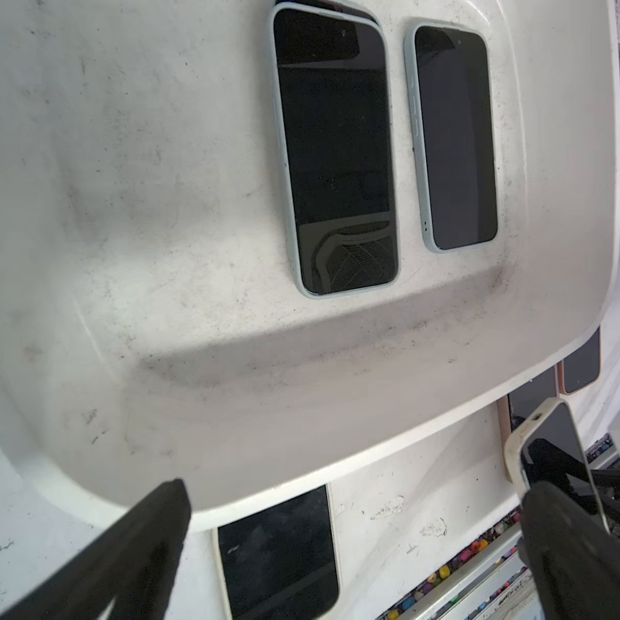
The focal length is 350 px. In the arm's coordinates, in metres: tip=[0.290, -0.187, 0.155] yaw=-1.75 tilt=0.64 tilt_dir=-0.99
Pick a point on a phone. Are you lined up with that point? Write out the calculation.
Phone: at (445, 50)
Spot straight below the gripper: (257, 387)
Error right in the image ≈ 0.137 m
Error up in the image ≈ 0.219 m
Image right, in the arm's axes = (cos(yaw), sin(yaw)) = (cos(-1.75), sin(-1.75)) = (-0.178, -0.984)
Image up, in the arm's axes = (-sin(yaw), cos(yaw)) = (0.984, -0.178)
Move = error right × image right + error up × image up = 0.137 × (-0.178, -0.984) + 0.219 × (0.984, -0.178) = (0.191, -0.174) m
Goal = tip + move = (0.290, -0.187) + (0.191, -0.174) = (0.481, -0.361) m
Length of the move = √(0.191² + (-0.174)²) = 0.258 m
Lined up (within 0.02 m)? 0.258 ≥ 0.02, so no
